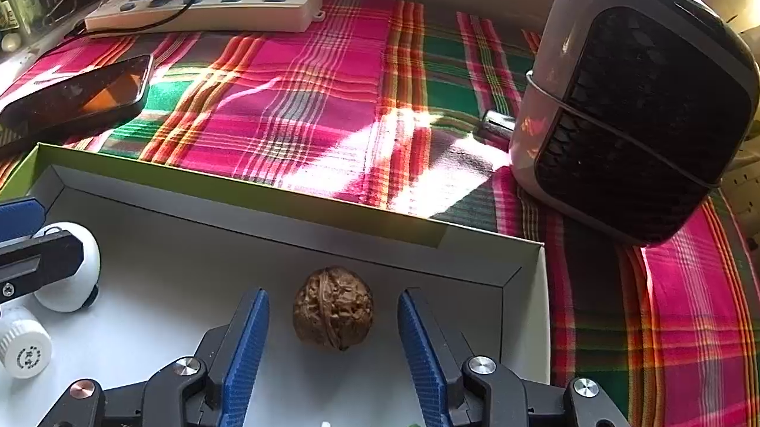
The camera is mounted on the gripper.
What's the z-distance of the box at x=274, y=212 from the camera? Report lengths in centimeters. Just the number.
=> 13.6
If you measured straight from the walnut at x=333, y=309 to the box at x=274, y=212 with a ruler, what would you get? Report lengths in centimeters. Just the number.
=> 4.5
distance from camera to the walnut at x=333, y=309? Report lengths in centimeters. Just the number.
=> 11.2
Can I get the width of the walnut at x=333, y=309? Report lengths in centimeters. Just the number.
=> 2.7
